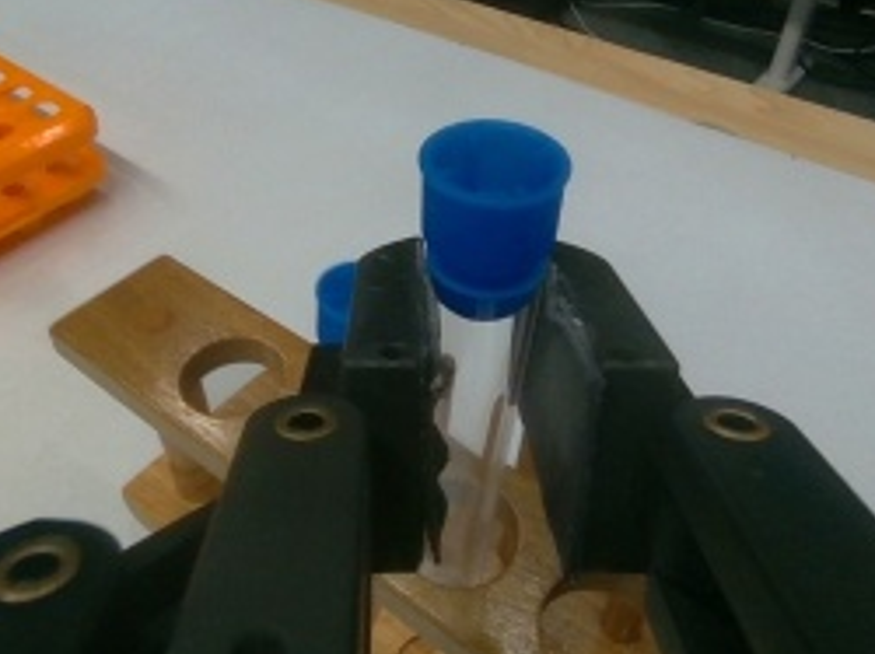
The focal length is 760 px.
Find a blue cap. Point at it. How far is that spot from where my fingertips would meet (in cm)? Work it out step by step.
Where the fingertips would meet: pixel (461, 309), depth ≈ 11.2 cm
Blue cap: pixel (498, 169), depth ≈ 7.2 cm
Forward = object depth - fingertip depth = 7.2 - 11.2 = -4.0 cm
Right of the fingertips ≈ 0.0 cm
Down from the fingertips ≈ -1.6 cm
Total distance = √(forward² + right² + down²) = √((-4.0)² + 0.0² + (-1.6)²) = 4.3 cm
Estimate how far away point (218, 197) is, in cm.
35.6
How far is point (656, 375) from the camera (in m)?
0.07
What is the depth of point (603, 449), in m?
0.07
